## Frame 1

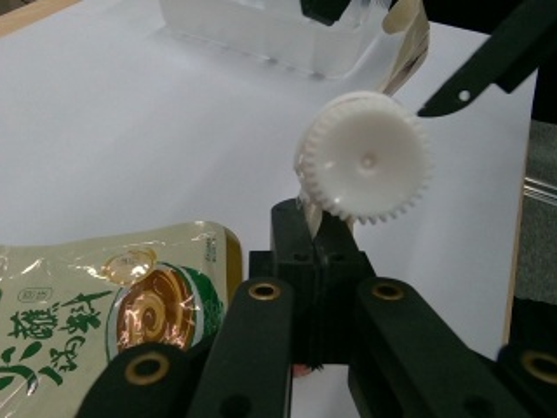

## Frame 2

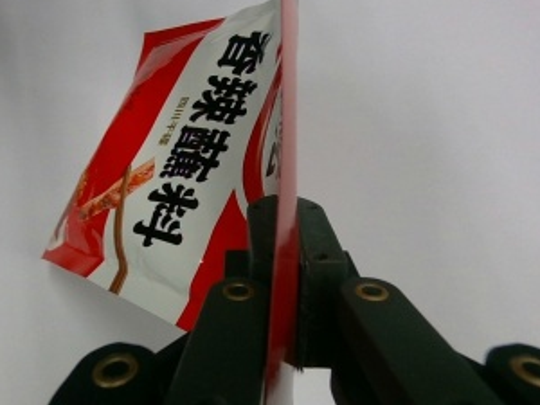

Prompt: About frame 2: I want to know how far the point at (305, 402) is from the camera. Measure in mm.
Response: ~203 millimeters

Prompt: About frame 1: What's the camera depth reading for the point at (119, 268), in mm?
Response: ~201 millimeters

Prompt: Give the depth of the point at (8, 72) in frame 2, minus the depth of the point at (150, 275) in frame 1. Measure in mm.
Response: 47 millimeters

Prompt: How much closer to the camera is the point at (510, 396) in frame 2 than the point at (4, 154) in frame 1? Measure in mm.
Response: 210 millimeters

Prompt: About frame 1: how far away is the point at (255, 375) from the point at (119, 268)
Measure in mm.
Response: ~168 millimeters

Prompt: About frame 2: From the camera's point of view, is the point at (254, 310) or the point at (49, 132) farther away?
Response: the point at (49, 132)

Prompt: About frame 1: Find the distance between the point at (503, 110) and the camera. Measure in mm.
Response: ~342 millimeters

